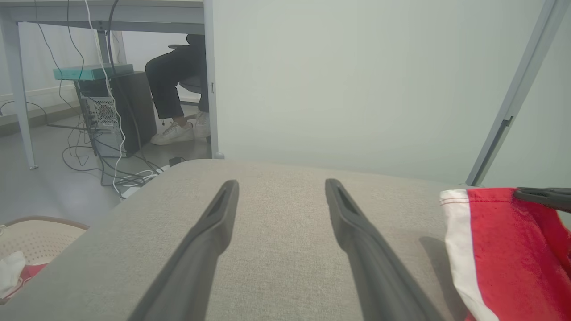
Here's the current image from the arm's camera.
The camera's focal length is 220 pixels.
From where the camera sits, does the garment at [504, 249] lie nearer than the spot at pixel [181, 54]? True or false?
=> True.
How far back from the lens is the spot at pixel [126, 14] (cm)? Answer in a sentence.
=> Measured from the camera, the spot at pixel [126, 14] is 72.9 cm away.
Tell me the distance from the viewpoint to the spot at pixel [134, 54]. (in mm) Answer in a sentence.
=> In camera coordinates, the spot at pixel [134, 54] has a depth of 2701 mm.
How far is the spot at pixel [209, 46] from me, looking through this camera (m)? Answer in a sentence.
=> The spot at pixel [209, 46] appears at a camera distance of 0.710 m.
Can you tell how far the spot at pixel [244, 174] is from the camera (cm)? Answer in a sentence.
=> From the lens, the spot at pixel [244, 174] is about 46.2 cm away.
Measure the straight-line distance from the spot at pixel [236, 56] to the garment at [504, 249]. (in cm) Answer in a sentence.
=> Taking depth into account, the spot at pixel [236, 56] and the garment at [504, 249] are 78.7 cm apart.
